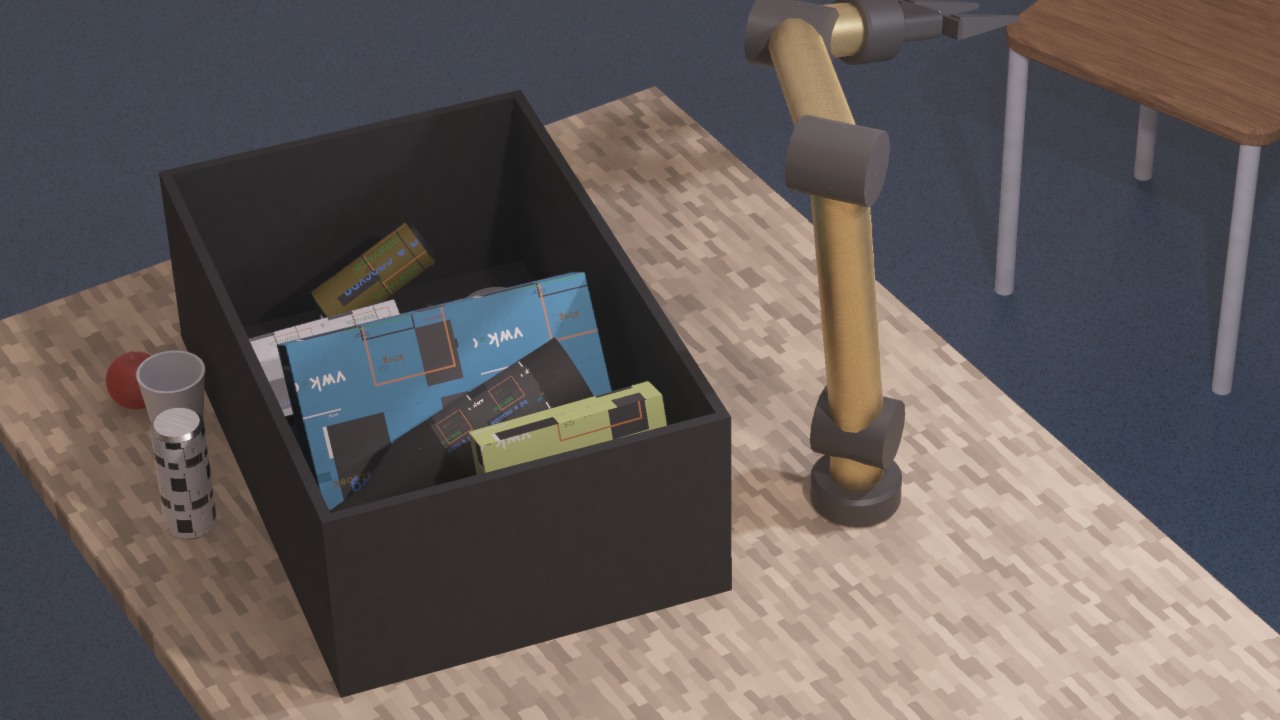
<question>What is the true 3D distance from the bottle seen at column 479, row 408 to the can seen at column 183, row 473? Round it. Spell it out.</question>
<answer>thirty-one centimetres</answer>
<question>Distance of the surface at column 935, row 147 from the lens? Round it. Spell it out.</question>
<answer>five hundred eleven centimetres</answer>
<question>How far is the bottle seen at column 479, row 408 from where the picture was taken? Round it. Spell it out.</question>
<answer>three hundred twelve centimetres</answer>
<question>What is the depth value of the can seen at column 183, row 473? Round it. Spell it out.</question>
<answer>three hundred sixteen centimetres</answer>
<question>How far is the cup seen at column 172, row 382 from where the picture was taken? Round it. Spell it out.</question>
<answer>three hundred thirty-five centimetres</answer>
<question>Tell me the distance from the camera to the surface at column 916, row 305. Round it. Spell it out.</question>
<answer>four hundred seventy-nine centimetres</answer>
<question>If I'm looking through this camera, how far away is the surface at column 465, row 558? Round it. Spell it out.</question>
<answer>two hundred ninety-nine centimetres</answer>
<question>the surface at column 362, row 146 or the surface at column 1251, row 10 nearer to camera</question>
<answer>the surface at column 362, row 146</answer>
